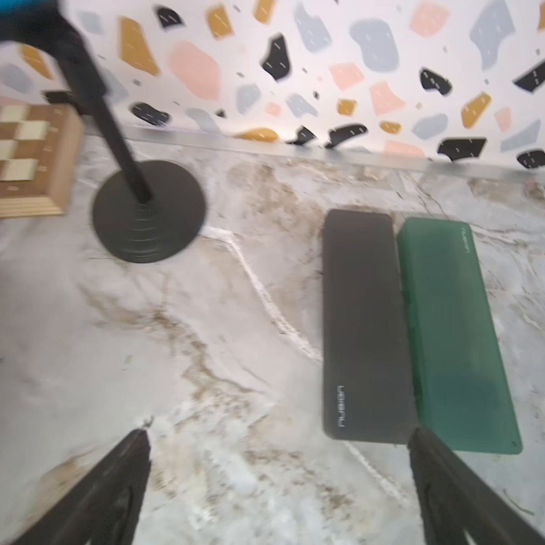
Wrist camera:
What's the horizontal offset of the green case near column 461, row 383 from the tool tip in this view?
Right: 0.143m
How much more must the gripper move forward for its fingers to be level with the green case?
0.119m
